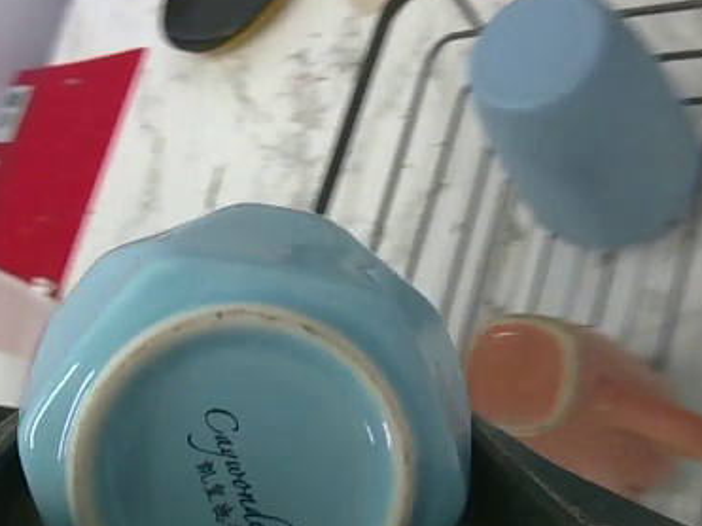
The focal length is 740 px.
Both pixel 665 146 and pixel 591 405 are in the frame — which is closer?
pixel 591 405

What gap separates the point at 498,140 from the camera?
303mm

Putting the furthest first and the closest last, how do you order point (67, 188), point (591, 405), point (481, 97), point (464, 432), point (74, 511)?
1. point (67, 188)
2. point (481, 97)
3. point (591, 405)
4. point (464, 432)
5. point (74, 511)

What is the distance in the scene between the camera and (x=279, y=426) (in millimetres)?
99

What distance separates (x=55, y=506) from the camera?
9.7 centimetres

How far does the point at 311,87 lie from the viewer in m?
0.545

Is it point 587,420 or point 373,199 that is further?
point 373,199

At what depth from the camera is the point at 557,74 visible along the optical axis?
27.5 centimetres

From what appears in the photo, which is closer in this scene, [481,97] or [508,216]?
[481,97]

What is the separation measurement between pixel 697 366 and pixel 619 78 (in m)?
0.136

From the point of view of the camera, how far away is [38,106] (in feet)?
2.554

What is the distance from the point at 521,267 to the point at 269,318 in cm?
31.9

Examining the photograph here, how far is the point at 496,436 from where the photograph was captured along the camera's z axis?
0.408ft

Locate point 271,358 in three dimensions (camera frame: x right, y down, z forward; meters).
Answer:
(-0.011, 0.013, 0.097)

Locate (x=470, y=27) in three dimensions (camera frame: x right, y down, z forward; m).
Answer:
(0.072, -0.145, 0.481)

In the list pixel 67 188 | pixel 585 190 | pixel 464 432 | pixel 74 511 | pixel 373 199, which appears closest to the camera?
pixel 74 511

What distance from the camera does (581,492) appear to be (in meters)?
0.100

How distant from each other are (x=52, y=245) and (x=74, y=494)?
0.623 metres

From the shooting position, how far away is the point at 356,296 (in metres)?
0.103

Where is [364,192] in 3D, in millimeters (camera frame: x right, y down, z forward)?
(7, -44, 479)

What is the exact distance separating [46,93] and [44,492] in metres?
0.771

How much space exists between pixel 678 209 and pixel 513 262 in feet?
0.282
